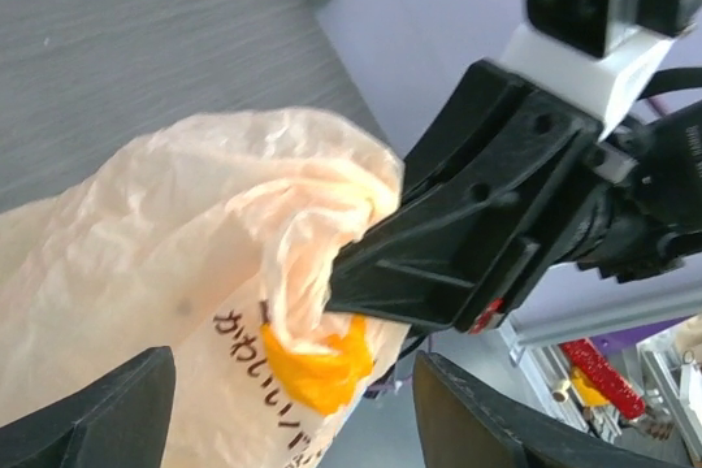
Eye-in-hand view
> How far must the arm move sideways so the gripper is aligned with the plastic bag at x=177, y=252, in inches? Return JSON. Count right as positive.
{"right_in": -1.5}
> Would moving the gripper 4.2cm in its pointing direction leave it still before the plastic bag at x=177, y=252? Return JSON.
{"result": true}
